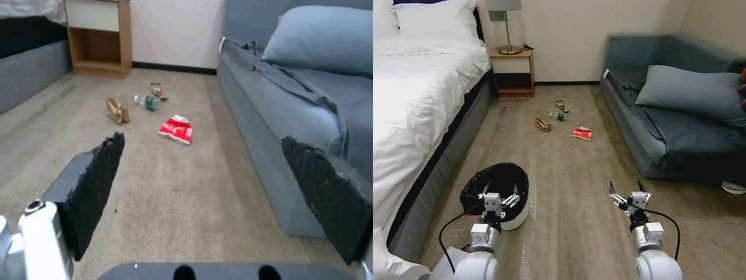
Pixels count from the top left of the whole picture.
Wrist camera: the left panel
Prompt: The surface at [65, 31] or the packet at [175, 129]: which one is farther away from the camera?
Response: The surface at [65, 31].

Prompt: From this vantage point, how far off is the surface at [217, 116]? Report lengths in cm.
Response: Approx. 117 cm.

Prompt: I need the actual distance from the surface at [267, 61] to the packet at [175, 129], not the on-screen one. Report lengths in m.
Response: Approx. 0.47 m.

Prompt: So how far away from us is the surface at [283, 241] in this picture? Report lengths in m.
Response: Approx. 0.56 m.

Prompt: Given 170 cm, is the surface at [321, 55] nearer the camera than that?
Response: Yes.

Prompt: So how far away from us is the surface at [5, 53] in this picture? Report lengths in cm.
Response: Approx. 99 cm.

